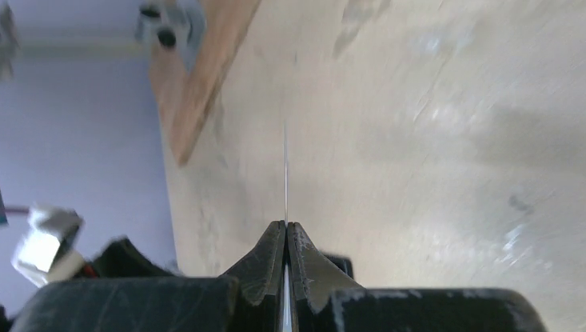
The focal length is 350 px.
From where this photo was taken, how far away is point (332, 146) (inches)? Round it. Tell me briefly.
From the lens, point (332, 146) is about 12 inches away.
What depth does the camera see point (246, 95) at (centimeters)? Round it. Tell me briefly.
The range from the camera to point (246, 95) is 42 centimeters.
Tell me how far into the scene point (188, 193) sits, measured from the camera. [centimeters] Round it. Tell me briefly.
The range from the camera to point (188, 193) is 64 centimeters.
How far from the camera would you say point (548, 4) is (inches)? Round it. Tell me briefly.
Relative to the camera, point (548, 4) sits at a depth of 7 inches.
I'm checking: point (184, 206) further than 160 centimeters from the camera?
No.
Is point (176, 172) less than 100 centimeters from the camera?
Yes.
